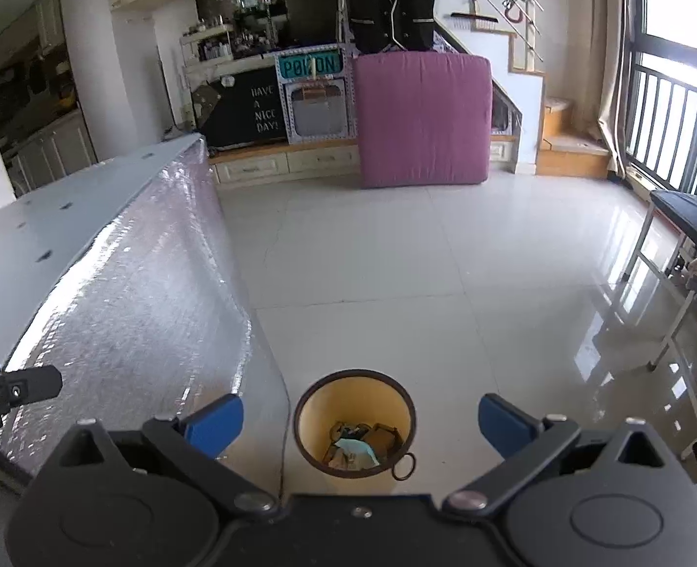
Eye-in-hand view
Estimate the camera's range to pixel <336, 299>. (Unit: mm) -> I'd estimate 1362 millimetres.
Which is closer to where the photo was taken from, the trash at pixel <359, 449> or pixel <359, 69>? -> The nearer one is the trash at pixel <359, 449>.
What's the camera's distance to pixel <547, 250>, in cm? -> 146.5 centimetres from the camera.
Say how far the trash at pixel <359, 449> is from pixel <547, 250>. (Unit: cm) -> I get 128.5 centimetres.
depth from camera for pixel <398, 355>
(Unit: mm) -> It's 1124 millimetres away.
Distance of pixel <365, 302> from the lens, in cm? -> Around 133.0 centimetres.
